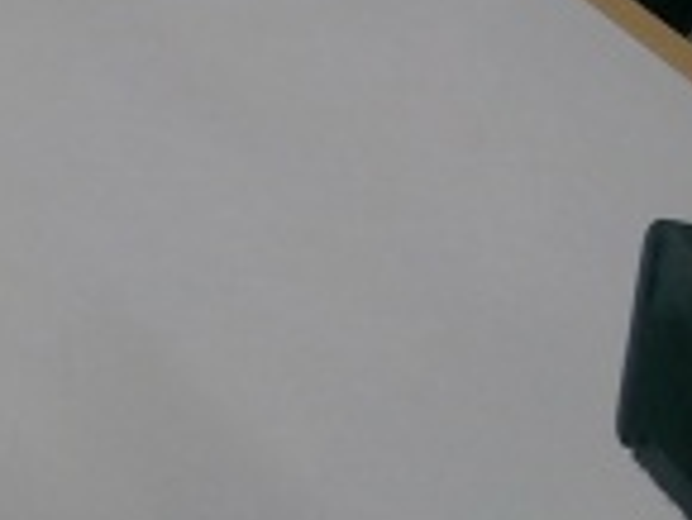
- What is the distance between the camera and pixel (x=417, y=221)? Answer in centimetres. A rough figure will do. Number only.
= 27
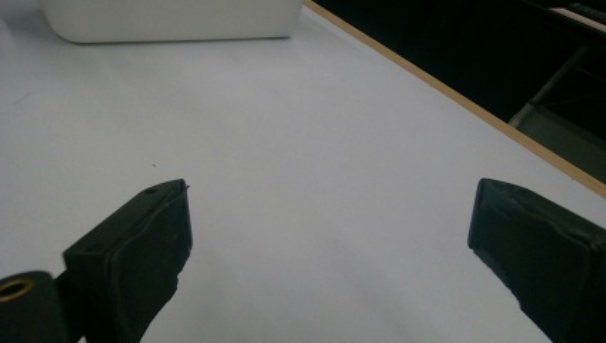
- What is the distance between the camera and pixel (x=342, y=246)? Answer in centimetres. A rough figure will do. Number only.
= 20
